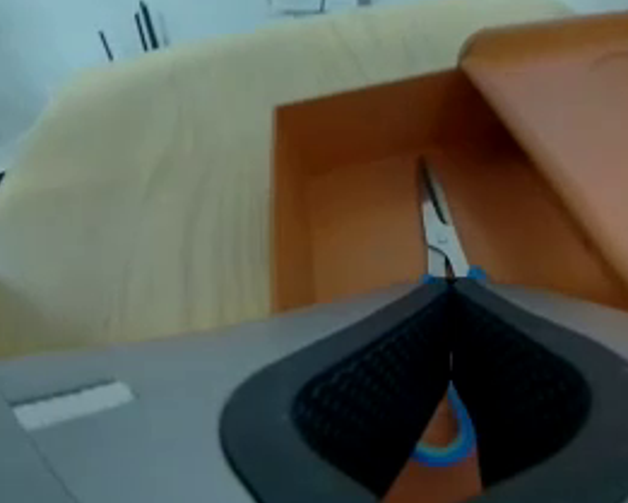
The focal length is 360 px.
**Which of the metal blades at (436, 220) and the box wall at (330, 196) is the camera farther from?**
the box wall

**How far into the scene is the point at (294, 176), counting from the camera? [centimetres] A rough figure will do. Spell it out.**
twenty centimetres

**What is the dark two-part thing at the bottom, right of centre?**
It is the gripper's pair of black fingers with textured pads.

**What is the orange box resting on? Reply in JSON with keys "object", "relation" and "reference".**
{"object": "orange box", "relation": "on", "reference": "light wooden table"}

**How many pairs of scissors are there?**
Just one pair.

